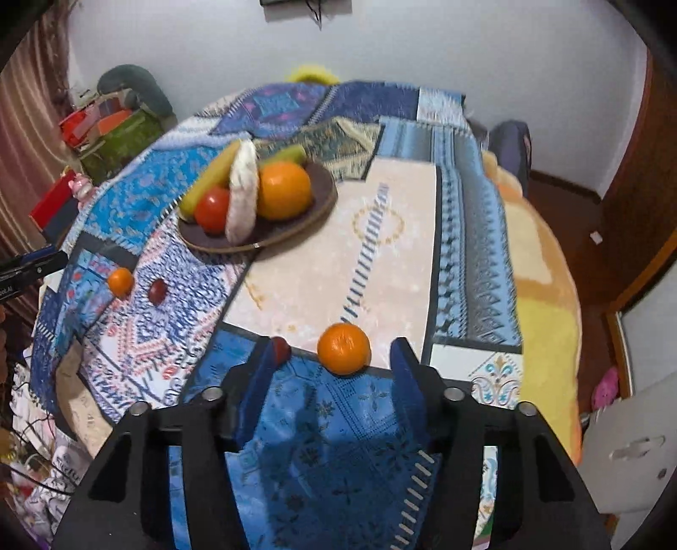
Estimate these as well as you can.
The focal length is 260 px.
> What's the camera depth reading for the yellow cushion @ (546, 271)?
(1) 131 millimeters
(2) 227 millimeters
2
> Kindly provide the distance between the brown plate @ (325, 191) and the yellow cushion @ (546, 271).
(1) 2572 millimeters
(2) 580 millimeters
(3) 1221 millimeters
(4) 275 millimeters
4
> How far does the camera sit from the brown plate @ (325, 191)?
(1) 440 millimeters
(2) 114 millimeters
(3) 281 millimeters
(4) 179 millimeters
3
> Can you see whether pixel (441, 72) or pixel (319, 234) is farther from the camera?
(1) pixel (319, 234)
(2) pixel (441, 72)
2
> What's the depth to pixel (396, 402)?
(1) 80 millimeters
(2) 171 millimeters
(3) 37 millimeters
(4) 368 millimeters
2
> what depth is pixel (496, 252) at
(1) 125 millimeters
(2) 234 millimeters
2
